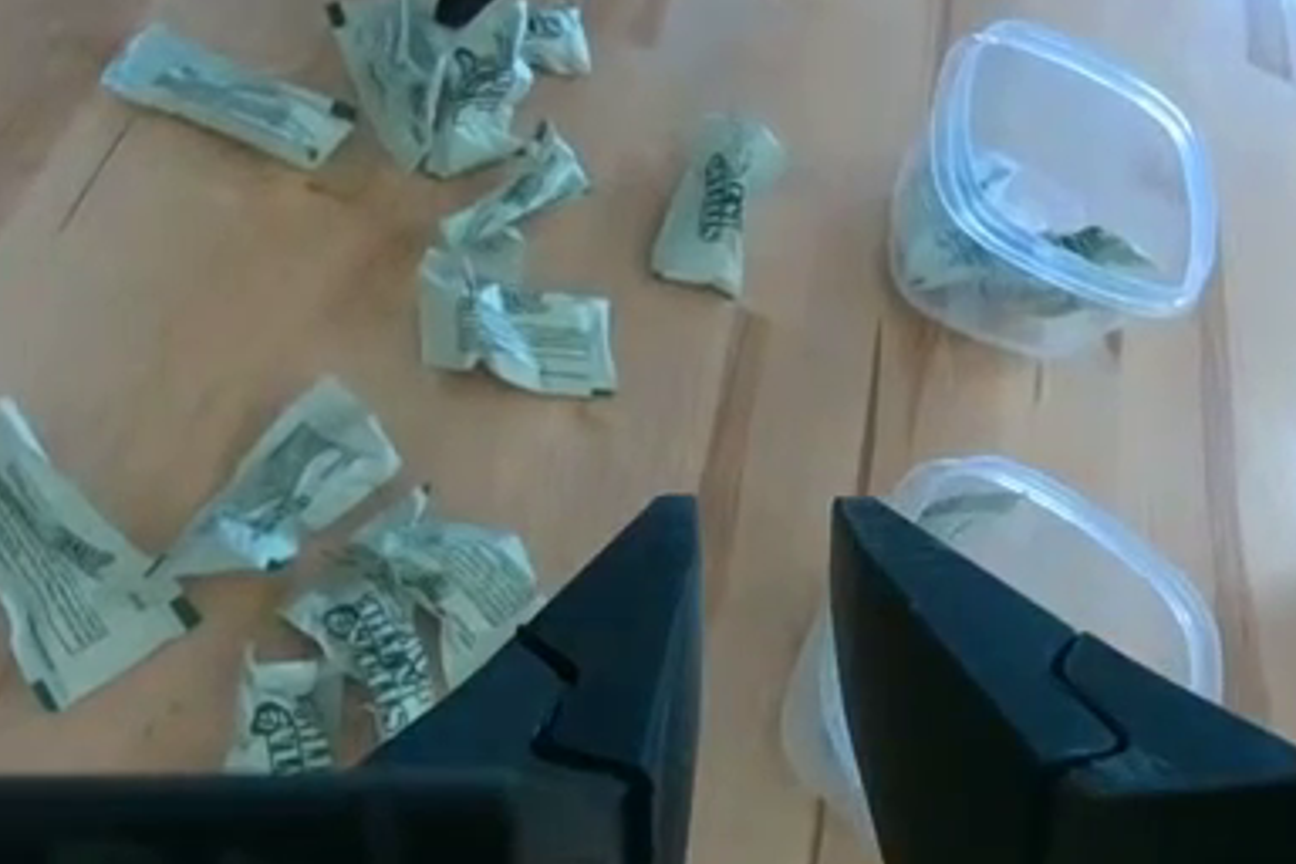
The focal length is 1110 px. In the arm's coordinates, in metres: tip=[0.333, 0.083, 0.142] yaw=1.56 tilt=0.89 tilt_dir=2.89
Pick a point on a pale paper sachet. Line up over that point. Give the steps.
Pale paper sachet: at (96, 612)
Where the gripper would land: (534, 779)
Offset right in the picture ≈ -0.093 m
Offset up in the picture ≈ 0.026 m
Picture right, in the arm's axes = (cos(yaw), sin(yaw)) = (cos(1.56), sin(1.56)) = (0.011, 1.000)
Picture up, in the arm's axes = (-sin(yaw), cos(yaw)) = (-1.000, 0.011)
Move = offset right × picture right + offset up × picture up = -0.093 × (0.011, 1.000) + 0.026 × (-1.000, 0.011) = (-0.027, -0.093) m
Target = tip + move = (0.333, 0.083) + (-0.027, -0.093) = (0.306, -0.010) m
Length of the move = √((-0.027)² + (-0.093)²) = 0.097 m
Lined up to begin with (within 0.02 m)? 0.097 ≥ 0.02, so no
